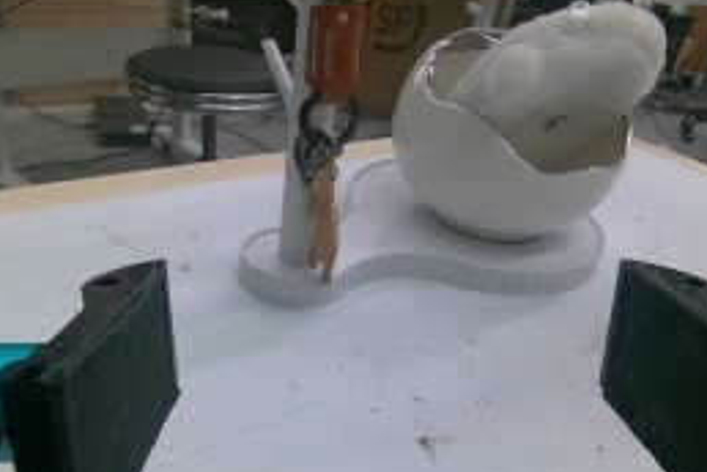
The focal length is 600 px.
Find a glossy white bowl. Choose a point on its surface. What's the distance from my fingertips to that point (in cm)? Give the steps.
Where the fingertips would meet: at (388, 330), depth ≈ 11.4 cm
Glossy white bowl: at (508, 187), depth ≈ 31.0 cm
Ahead = object depth - fingertip depth = 31.0 - 11.4 = 19.6 cm
Right of the fingertips ≈ 7.9 cm
Down from the fingertips ≈ -6.1 cm
Straight-line distance = √(ahead² + right² + down²) = √(19.6² + 7.9² + (-6.1)²) = 22.0 cm
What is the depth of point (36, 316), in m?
0.261
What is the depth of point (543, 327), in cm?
30.9
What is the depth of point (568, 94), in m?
0.299
